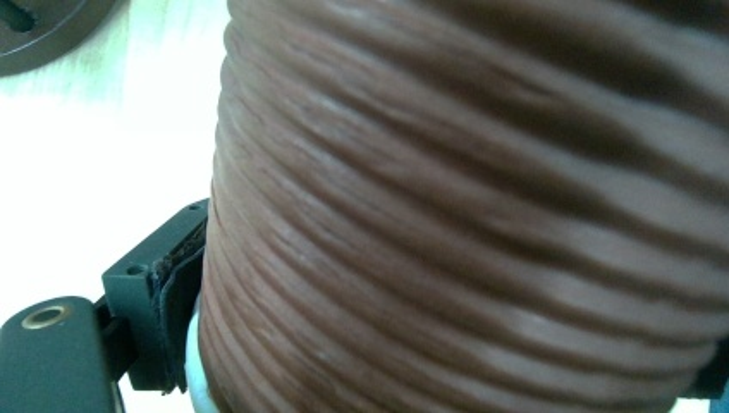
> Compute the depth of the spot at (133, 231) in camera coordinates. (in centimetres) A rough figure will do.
13 cm
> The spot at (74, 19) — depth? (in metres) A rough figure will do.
0.13 m
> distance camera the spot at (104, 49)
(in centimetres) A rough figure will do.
14 cm
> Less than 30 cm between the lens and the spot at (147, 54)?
Yes
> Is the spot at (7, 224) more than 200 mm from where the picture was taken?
No
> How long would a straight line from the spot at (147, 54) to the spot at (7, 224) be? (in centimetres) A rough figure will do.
8 cm
